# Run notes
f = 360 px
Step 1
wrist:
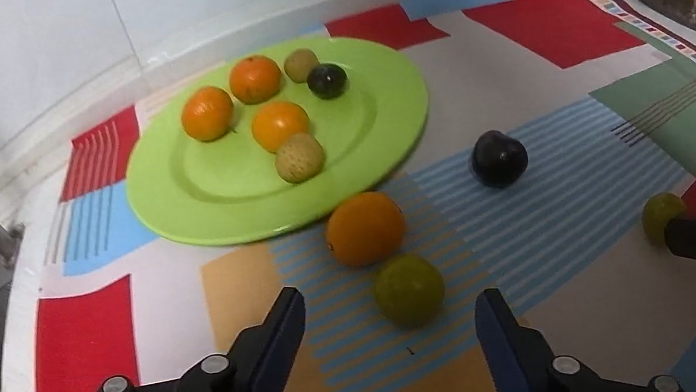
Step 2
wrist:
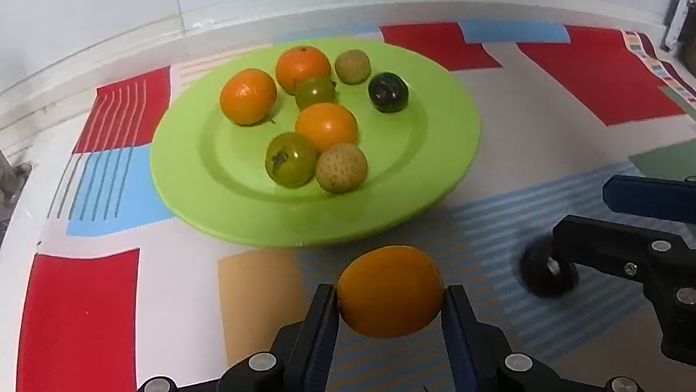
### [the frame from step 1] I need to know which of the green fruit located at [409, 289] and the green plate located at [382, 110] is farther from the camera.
the green plate

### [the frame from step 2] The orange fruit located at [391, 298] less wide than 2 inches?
yes

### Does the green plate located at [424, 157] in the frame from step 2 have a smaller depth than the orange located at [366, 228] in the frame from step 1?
no

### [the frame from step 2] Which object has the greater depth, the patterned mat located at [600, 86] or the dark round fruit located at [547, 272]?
the patterned mat

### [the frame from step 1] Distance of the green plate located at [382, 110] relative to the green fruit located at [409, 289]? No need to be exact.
5 inches

